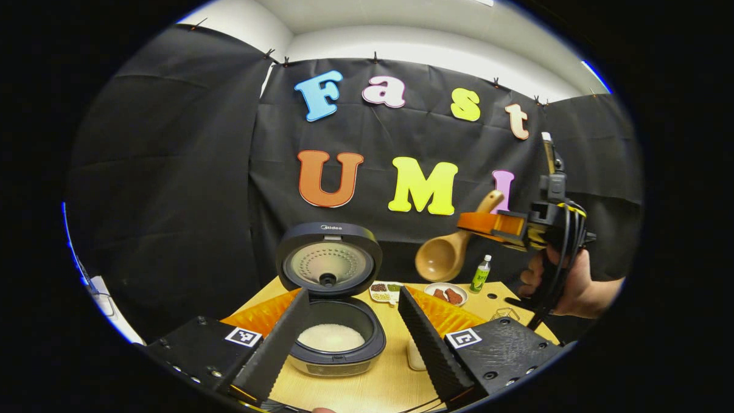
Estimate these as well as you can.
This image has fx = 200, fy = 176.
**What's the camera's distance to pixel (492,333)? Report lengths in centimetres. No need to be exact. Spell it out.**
six centimetres

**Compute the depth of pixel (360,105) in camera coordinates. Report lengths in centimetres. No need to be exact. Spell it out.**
eighty-five centimetres

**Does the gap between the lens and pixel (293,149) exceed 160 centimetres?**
no

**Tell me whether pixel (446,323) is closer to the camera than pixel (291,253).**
yes

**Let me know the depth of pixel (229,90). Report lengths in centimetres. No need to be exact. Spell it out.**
fifty-seven centimetres

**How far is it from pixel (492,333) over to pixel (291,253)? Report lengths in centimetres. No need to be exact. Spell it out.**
thirty-five centimetres

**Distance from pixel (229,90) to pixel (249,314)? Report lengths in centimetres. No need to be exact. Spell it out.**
one hundred two centimetres

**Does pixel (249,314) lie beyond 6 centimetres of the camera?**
yes

